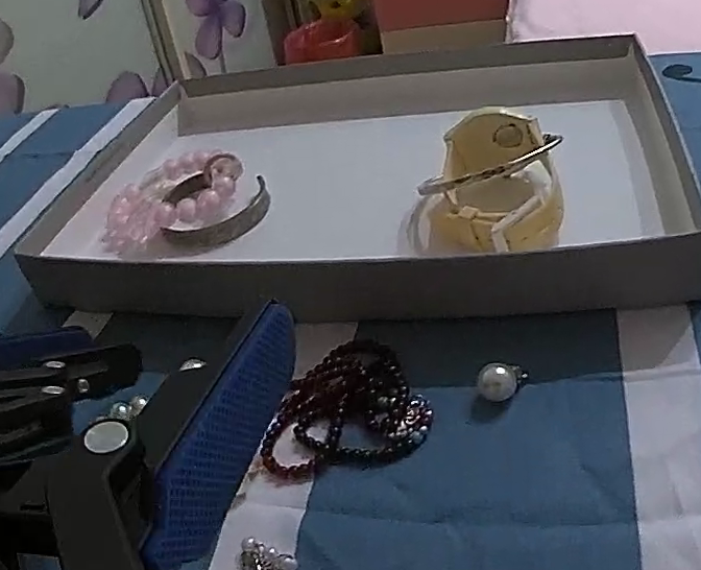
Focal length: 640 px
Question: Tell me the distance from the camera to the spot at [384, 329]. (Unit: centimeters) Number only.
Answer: 26.1

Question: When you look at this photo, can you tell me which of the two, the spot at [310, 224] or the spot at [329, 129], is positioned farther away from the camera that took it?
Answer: spot at [329, 129]

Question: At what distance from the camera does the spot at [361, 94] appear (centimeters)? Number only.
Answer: 41.2

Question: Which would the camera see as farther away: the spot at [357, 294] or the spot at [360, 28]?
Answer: spot at [360, 28]

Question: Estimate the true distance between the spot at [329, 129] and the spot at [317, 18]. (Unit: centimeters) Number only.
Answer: 194.5

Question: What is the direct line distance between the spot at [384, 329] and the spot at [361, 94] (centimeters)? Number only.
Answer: 20.6

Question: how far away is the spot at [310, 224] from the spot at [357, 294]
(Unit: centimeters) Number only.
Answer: 8.8

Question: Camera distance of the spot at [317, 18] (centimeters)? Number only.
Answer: 216.4

